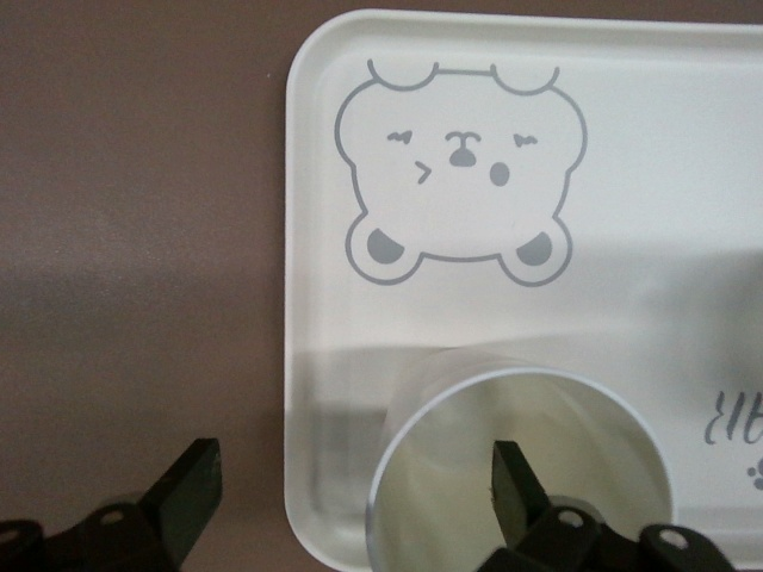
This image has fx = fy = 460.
Does the end effector need a leftward or rightward shift to align with the tray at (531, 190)?
right
Lateral shift needed to align the end effector with the cup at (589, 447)?
right 8.8 cm
How far forward is the tray, measured from the fingertips along where the gripper points?
3.6 cm
